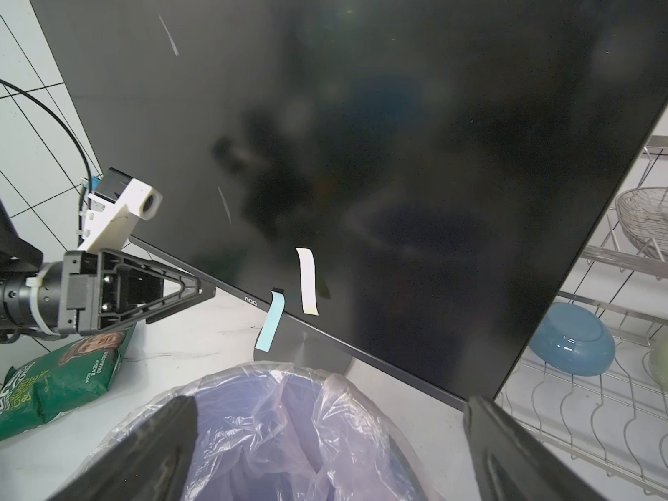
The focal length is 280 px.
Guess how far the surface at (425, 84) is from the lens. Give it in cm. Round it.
Approximately 17 centimetres.
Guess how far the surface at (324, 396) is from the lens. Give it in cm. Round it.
Approximately 22 centimetres.
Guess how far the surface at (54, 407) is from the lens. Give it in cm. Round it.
Approximately 46 centimetres.
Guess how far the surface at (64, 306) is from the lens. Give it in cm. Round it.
Approximately 25 centimetres.
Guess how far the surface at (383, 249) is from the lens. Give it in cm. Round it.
Approximately 25 centimetres.
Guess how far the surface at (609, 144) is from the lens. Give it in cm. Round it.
Approximately 15 centimetres.
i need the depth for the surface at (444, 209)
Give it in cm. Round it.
About 20 centimetres.
